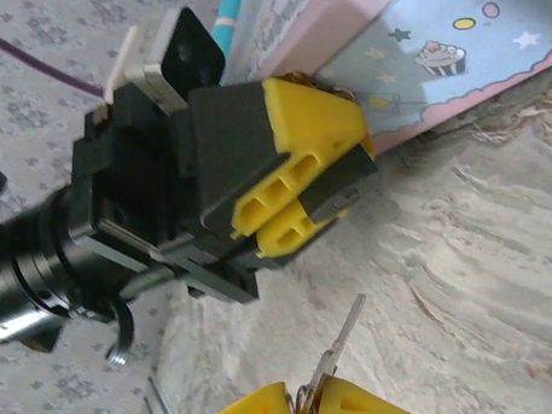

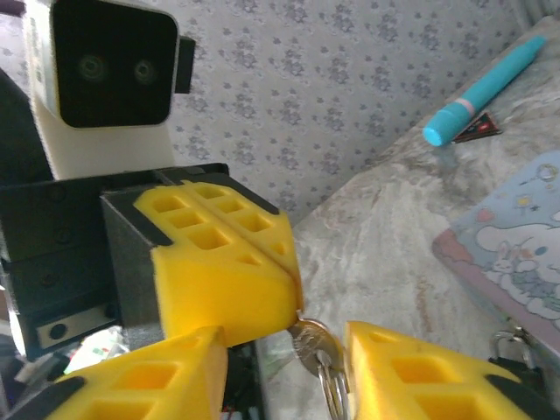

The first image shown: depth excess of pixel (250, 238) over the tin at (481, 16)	5 cm
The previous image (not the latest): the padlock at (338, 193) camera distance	18 cm
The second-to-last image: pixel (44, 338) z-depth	23 cm
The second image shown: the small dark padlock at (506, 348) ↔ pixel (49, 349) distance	30 cm
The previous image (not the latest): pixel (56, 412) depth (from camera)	64 cm
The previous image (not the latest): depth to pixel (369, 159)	18 cm
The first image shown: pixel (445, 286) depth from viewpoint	19 cm
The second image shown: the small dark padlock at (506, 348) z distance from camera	26 cm
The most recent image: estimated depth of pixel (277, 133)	65 cm
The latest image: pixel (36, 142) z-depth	17 cm
